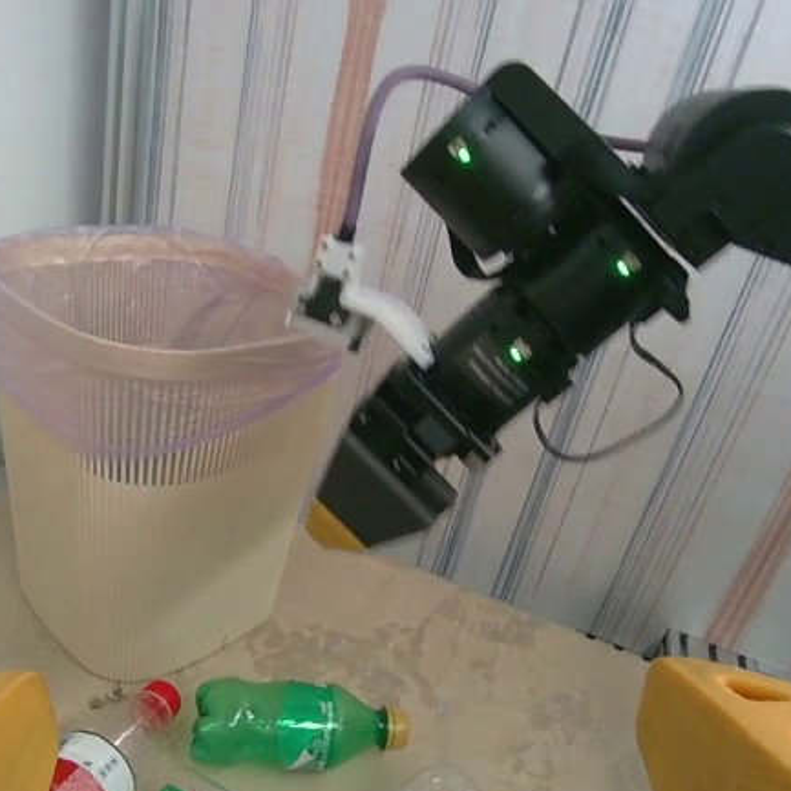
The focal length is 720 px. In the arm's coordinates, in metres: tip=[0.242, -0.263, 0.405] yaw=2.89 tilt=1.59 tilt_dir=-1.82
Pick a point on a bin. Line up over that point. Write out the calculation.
Bin: pixel (150, 459)
Spot straight below the gripper: below the picture
Error right in the picture ≈ -0.100 m
Error up in the picture ≈ 0.343 m
Picture right, in the arm's axes = (cos(yaw), sin(yaw)) = (cos(2.89), sin(2.89)) = (-0.969, 0.249)
Picture up, in the arm's axes = (-sin(yaw), cos(yaw)) = (-0.249, -0.969)
Move = error right × picture right + error up × picture up = -0.100 × (-0.969, 0.249) + 0.343 × (-0.249, -0.969) = (0.011, -0.357) m
New position = tip + move = (0.242, -0.263) + (0.011, -0.357) = (0.253, -0.620) m
Distance to move = √(0.011² + (-0.357)²) = 0.357 m
Already lined up (within 0.02 m)? 0.357 ≥ 0.02, so no
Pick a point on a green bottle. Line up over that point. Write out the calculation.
Green bottle: pixel (289, 722)
Spot straight below the gripper: below the picture
Error right in the picture ≈ 0.019 m
Error up in the picture ≈ 0.300 m
Picture right, in the arm's axes = (cos(yaw), sin(yaw)) = (cos(2.89), sin(2.89)) = (-0.969, 0.249)
Picture up, in the arm's axes = (-sin(yaw), cos(yaw)) = (-0.249, -0.969)
Move = error right × picture right + error up × picture up = 0.019 × (-0.969, 0.249) + 0.300 × (-0.249, -0.969) = (-0.093, -0.286) m
New position = tip + move = (0.242, -0.263) + (-0.093, -0.286) = (0.149, -0.549) m
Distance to move = √((-0.093)² + (-0.286)²) = 0.301 m
Already lined up (within 0.02 m)? 0.301 ≥ 0.02, so no
